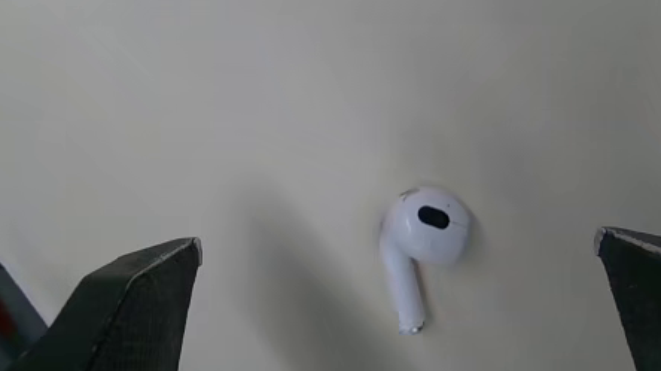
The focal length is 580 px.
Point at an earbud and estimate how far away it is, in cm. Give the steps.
Position in the image: (419, 239)
Endpoints: (390, 296), (447, 192)
Size in the image = √((447 - 390)² + (296 - 192)²) = 119 px
Actual size ≈ 2.6 cm
Depth = focal length × actual size / size in the image = 580 × 2.6 / 119 = 12.7 cm
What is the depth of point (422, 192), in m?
0.12
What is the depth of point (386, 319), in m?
0.13
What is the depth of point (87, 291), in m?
0.07
